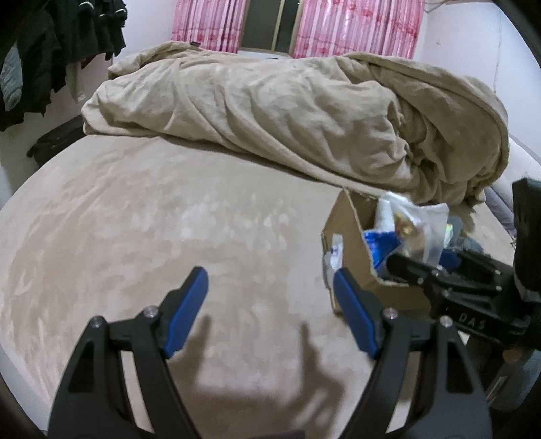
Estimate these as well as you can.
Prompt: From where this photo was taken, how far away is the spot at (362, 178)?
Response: About 36.4 centimeters

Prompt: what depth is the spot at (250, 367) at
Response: About 12.9 centimeters

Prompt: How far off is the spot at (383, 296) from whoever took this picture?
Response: About 14.3 centimeters

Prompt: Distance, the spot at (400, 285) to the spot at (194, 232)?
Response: About 20.8 centimeters

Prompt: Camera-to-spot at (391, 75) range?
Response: About 31.4 centimeters

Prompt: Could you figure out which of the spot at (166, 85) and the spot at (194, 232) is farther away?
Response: The spot at (166, 85)

